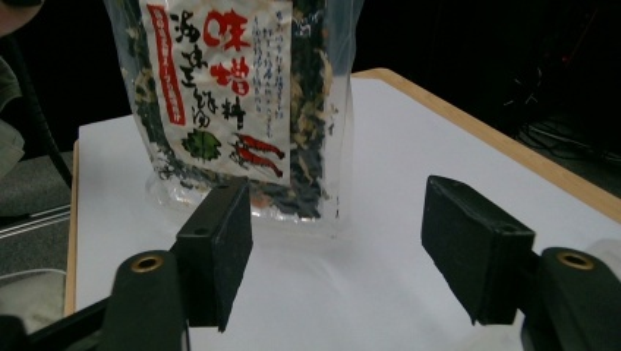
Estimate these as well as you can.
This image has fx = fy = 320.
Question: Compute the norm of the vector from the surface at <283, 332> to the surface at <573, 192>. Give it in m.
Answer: ~0.375 m

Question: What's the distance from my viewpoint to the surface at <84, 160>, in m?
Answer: ~0.401 m

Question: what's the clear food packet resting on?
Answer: a white tabletop

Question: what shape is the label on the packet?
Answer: It's roughly rectangular, taller than it is wide.

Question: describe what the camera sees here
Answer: Two black gripper fingers are open over a white table with wood-coloured edges, with a clear packet of dried food with a Japanese-style label standing behind them.

